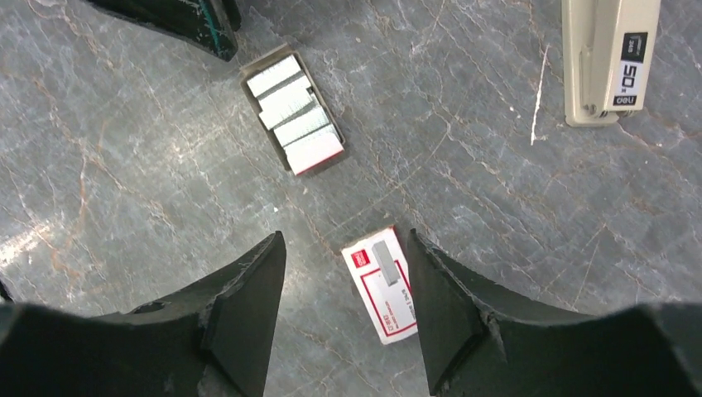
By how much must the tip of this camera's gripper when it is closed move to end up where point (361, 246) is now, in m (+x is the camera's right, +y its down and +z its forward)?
(0.009, 0.013, 0.077)

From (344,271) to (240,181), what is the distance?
0.310 feet

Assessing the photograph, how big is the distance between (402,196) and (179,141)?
15.8 cm

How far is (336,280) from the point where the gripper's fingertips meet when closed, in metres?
0.10

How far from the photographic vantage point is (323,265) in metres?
0.25

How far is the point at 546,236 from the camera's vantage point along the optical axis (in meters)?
0.24

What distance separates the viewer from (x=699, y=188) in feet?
0.80

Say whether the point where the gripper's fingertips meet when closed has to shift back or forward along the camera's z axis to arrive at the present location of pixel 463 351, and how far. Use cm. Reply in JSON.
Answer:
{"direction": "back", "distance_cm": 7.2}

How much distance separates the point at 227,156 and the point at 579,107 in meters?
0.24

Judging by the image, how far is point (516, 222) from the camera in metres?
0.24

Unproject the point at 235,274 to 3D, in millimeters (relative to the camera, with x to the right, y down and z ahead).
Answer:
(-31, 20, 98)

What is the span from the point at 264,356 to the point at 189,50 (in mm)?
219

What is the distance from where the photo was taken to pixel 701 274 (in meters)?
0.24

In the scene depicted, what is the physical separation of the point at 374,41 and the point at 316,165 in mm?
93

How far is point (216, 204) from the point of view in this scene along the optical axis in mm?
246

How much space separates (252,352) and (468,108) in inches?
8.21

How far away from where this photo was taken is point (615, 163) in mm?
243

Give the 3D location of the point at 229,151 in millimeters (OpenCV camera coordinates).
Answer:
(-82, -33, 245)

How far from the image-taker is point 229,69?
245mm

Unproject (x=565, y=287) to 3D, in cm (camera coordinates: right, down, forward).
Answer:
(14.9, 6.0, 24.4)

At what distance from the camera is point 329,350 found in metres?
0.25

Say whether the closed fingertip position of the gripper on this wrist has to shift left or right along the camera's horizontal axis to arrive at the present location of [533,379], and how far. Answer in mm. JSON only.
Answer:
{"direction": "right", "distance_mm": 30}
